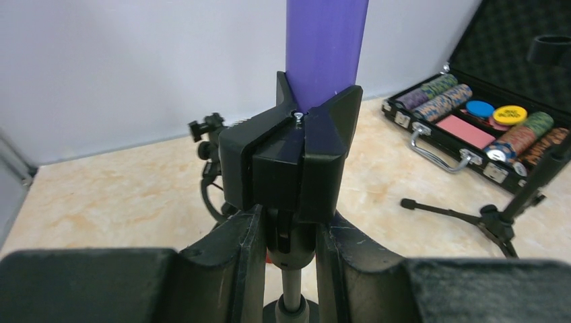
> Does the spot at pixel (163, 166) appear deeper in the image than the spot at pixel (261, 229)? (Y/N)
Y
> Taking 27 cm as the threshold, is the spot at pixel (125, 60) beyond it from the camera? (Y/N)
Y
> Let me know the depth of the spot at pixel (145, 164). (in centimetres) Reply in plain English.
Roughly 53.5 cm.
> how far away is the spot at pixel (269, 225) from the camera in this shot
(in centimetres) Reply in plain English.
I'd estimate 11.3 cm.
